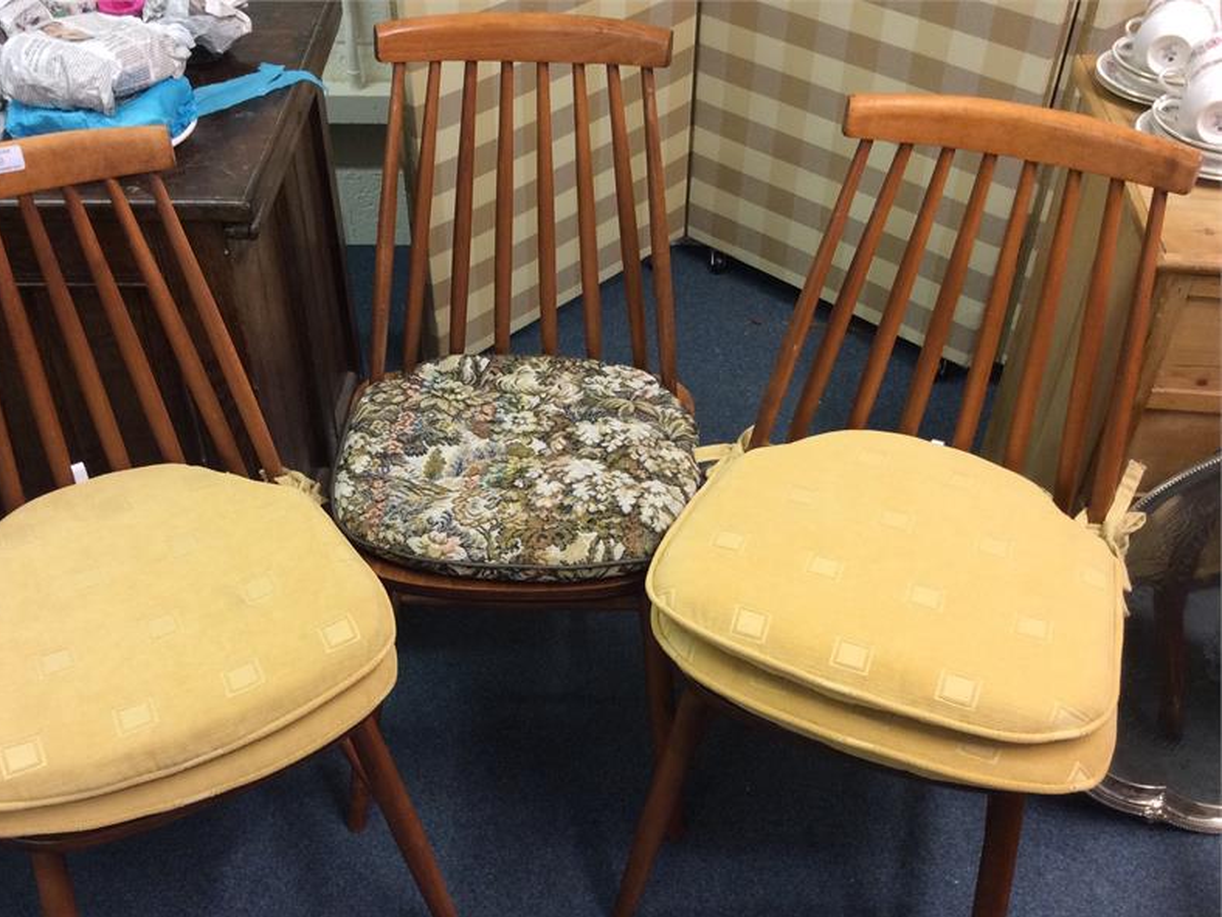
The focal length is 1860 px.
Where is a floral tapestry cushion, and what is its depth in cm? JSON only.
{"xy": [515, 467], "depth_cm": 186.5}
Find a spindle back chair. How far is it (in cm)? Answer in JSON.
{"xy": [543, 56], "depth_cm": 192.3}
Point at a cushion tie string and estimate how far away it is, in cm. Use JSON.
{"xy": [1120, 520], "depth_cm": 174.8}
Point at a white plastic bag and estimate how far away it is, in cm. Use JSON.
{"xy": [89, 61], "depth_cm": 182.6}
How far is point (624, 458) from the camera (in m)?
1.854
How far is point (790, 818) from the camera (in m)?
2.053
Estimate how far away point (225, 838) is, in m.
2.047
